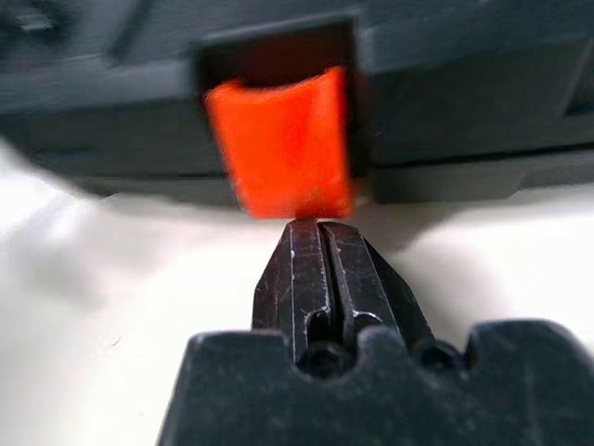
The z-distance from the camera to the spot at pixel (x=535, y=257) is 3.8 inches.
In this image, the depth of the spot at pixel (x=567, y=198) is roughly 4.0 inches.
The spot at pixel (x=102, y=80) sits 3.2 inches from the camera.
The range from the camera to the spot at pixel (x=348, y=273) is 2.7 inches.
